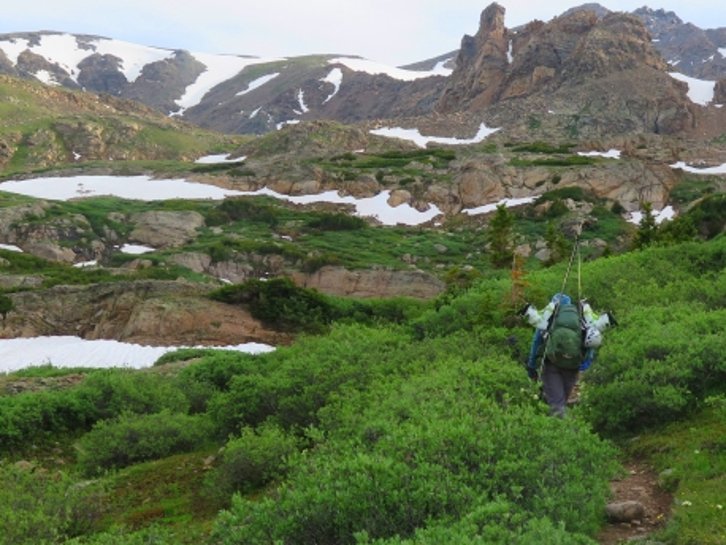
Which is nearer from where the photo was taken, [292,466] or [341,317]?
[292,466]

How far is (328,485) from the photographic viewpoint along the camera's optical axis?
19.7ft

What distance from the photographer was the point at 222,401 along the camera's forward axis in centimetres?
1368

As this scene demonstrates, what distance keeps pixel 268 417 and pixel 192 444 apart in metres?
2.43

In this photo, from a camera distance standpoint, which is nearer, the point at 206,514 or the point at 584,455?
the point at 584,455

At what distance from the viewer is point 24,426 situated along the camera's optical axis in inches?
577

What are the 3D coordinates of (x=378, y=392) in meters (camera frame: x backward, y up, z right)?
(-10.27, -1.69, 0.24)

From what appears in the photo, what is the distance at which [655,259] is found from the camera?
21.1 meters

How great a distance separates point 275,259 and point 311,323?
2289 cm

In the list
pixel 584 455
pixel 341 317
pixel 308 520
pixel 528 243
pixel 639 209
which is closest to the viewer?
pixel 308 520

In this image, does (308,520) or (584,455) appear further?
(584,455)

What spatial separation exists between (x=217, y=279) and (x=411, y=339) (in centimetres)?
3153

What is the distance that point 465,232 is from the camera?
70.9 m

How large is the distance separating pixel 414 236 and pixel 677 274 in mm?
48997

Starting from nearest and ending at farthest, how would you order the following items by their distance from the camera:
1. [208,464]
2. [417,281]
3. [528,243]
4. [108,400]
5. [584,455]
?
[584,455] < [208,464] < [108,400] < [417,281] < [528,243]

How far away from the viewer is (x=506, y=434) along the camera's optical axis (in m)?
6.82

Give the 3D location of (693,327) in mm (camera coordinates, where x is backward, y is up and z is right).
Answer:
(-11626, -929, 5587)

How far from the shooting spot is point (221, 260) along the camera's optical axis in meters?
52.4

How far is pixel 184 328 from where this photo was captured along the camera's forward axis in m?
31.1

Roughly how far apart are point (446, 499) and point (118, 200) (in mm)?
75484

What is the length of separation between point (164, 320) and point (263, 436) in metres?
22.4

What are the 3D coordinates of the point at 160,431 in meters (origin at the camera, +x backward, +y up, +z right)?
(-13.57, -2.86, -3.64)

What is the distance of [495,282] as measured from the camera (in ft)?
73.6
